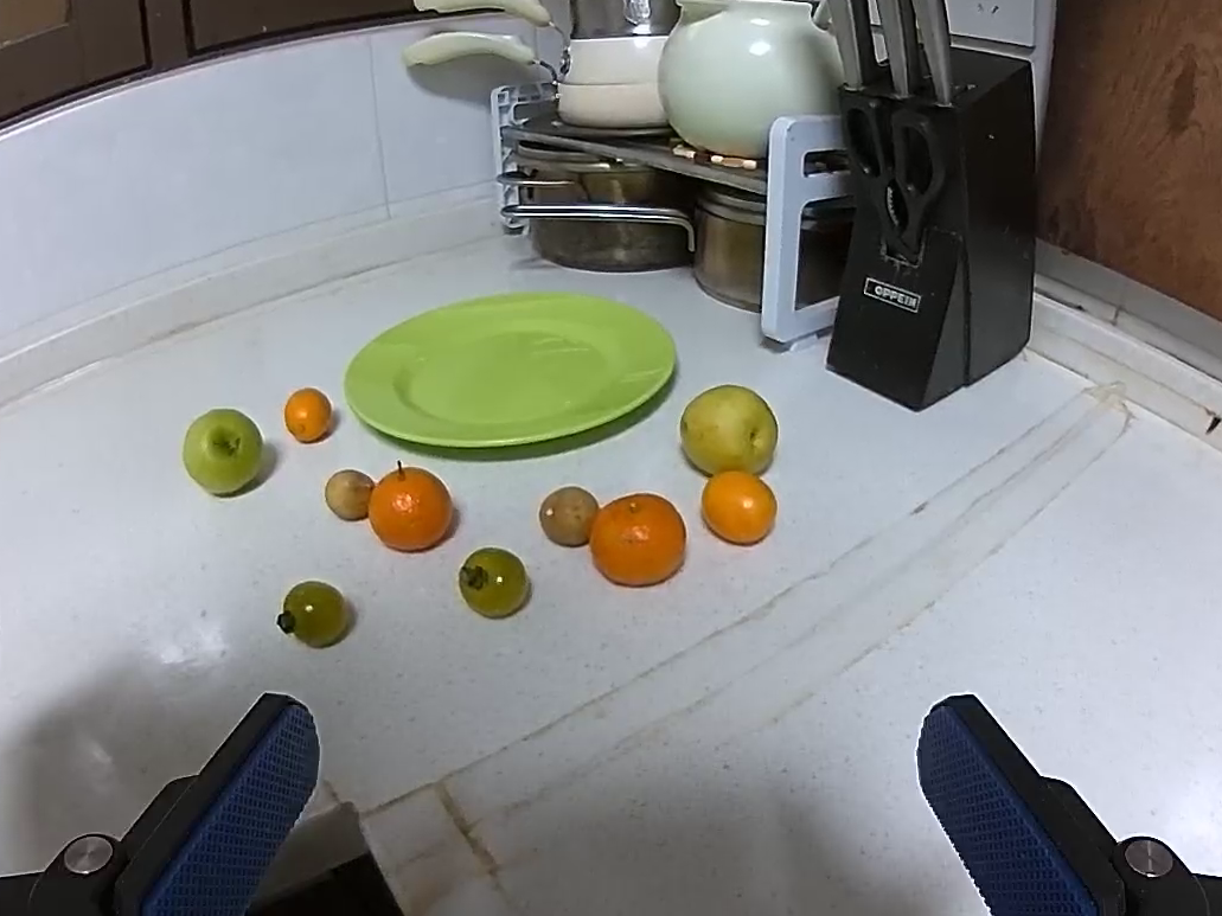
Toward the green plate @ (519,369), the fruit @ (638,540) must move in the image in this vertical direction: up.
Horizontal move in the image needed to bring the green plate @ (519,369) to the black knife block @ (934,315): right.
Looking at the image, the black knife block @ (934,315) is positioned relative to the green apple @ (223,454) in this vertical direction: up.
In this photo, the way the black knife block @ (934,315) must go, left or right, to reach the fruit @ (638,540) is left.
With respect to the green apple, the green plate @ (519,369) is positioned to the right in the frame.
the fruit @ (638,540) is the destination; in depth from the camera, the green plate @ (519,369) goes closer
